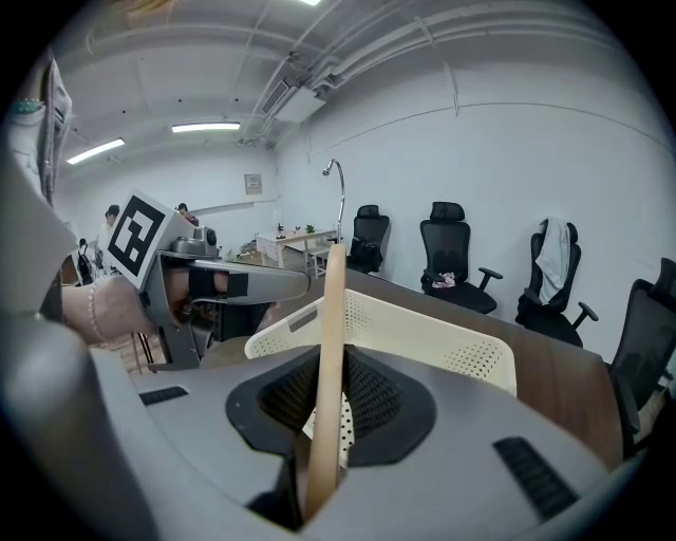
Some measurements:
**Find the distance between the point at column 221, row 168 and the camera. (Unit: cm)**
305.5

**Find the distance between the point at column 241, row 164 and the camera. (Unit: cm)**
334.0

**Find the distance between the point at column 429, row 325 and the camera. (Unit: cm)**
25.8

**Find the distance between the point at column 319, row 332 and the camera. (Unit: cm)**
34.7

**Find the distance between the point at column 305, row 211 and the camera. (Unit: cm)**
332.3

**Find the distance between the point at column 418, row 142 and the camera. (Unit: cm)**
135.7

